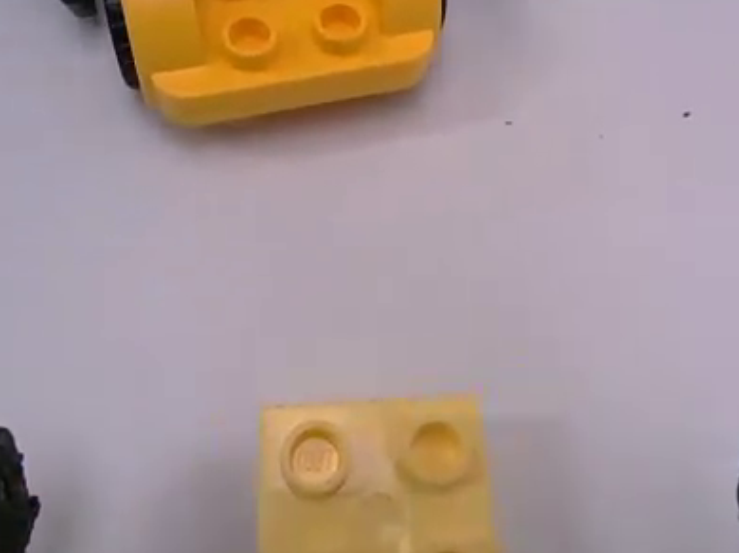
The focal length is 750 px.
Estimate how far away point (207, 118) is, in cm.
13.3
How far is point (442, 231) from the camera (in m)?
0.142
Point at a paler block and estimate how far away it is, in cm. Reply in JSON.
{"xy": [379, 550], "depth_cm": 9.7}
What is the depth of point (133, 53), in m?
0.127
